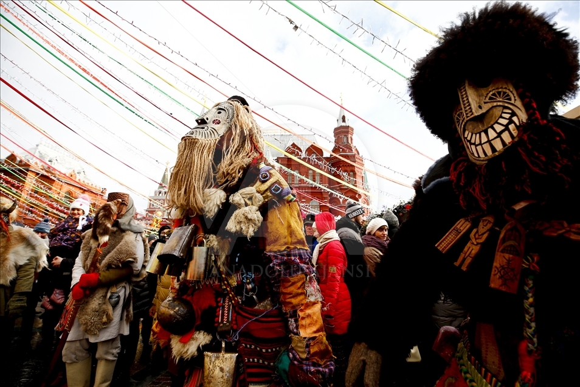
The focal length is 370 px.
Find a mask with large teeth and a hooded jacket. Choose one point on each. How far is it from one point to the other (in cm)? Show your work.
Mask with large teeth: pixel (488, 118), depth ≈ 106.4 cm
Hooded jacket: pixel (333, 280), depth ≈ 248.7 cm
Difference across the image ≈ 84.5 cm
Depth difference = 248.7 - 106.4 = 142.3 cm
Total distance = √(difference across the image² + depth difference²) = √(84.5² + 142.3²) = 165.5 cm
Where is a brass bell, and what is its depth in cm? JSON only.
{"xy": [197, 263], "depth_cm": 149.2}
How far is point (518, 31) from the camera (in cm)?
103.9
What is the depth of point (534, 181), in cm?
99.4
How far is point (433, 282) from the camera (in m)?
1.271
